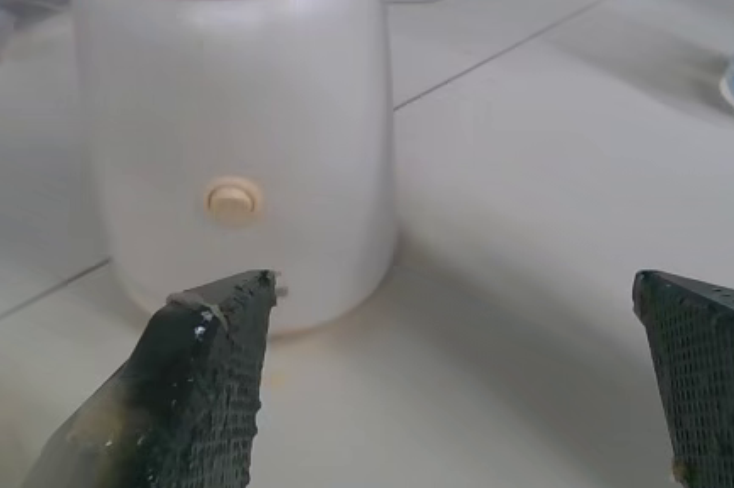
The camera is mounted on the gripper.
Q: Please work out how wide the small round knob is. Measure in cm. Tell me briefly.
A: Somewhere near 2.0 cm.
